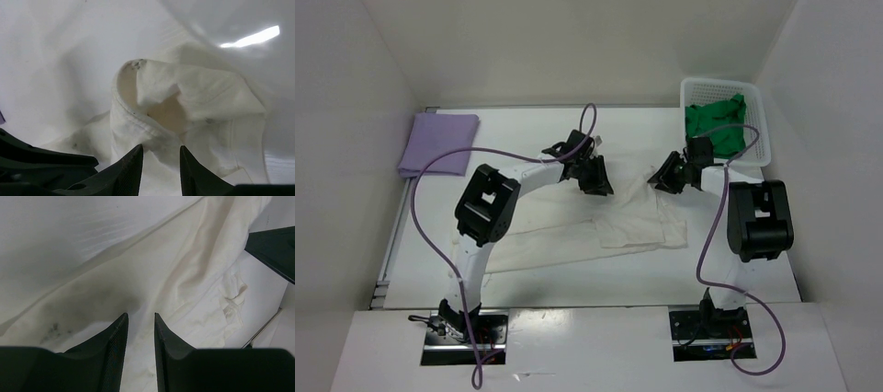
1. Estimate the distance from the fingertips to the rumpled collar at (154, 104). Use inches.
about 1.4 inches
